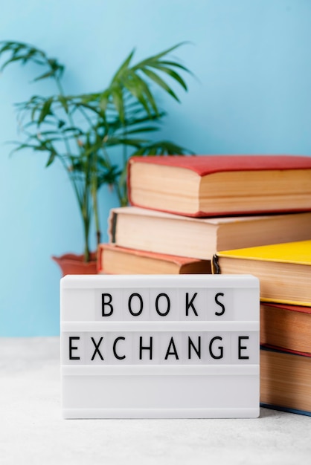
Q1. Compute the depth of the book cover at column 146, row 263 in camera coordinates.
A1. ~0.887m

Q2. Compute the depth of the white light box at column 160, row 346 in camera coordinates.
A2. ~0.764m

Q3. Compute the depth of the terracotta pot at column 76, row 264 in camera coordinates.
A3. ~1.006m

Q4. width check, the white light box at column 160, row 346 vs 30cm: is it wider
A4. nope

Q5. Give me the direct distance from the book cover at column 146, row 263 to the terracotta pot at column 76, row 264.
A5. ~0.139m

